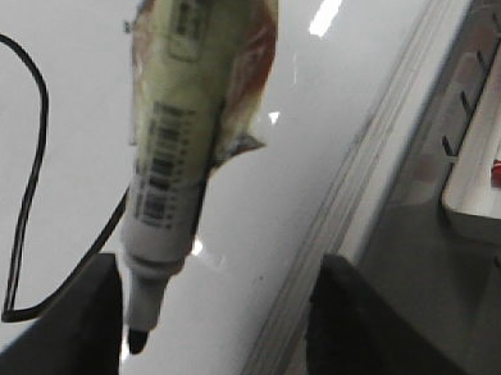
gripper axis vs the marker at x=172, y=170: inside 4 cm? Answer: yep
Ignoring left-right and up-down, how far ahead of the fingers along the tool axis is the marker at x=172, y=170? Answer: The forward offset of the marker at x=172, y=170 from the gripper's fingertips along the tool axis is 13 mm.
